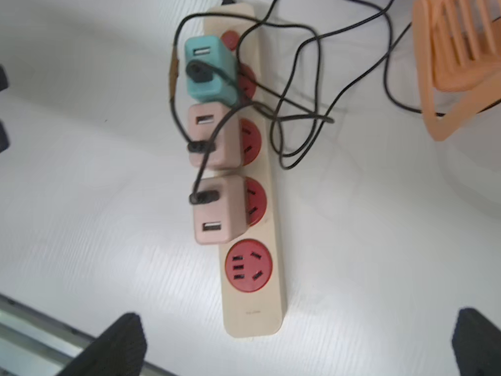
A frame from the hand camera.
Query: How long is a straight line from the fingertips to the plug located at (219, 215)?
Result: 13.1 centimeters.
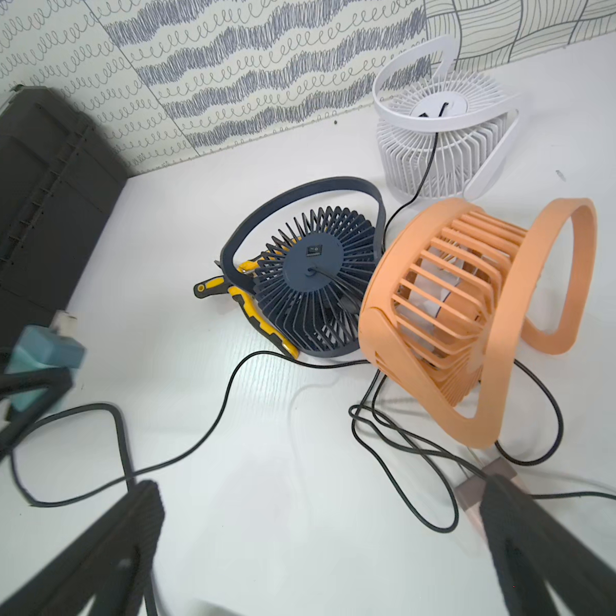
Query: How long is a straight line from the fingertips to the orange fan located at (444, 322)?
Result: 13.1 centimeters.
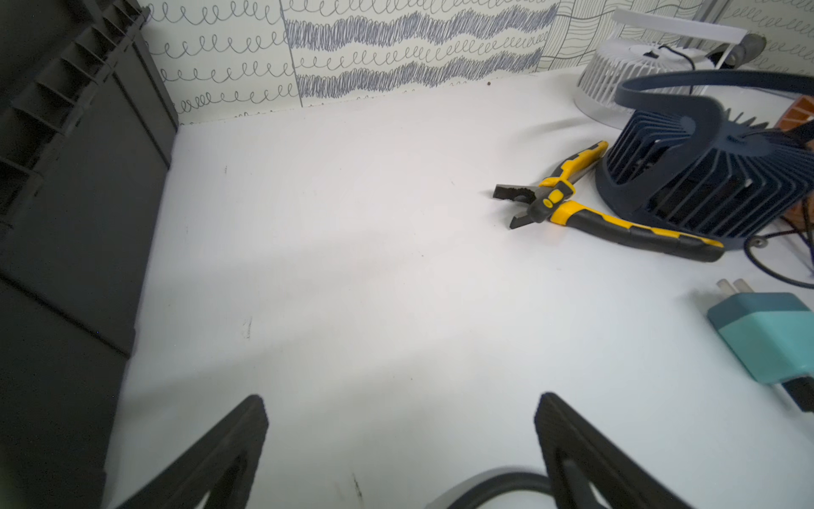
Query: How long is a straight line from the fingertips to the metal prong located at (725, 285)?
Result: 24.6 centimeters.
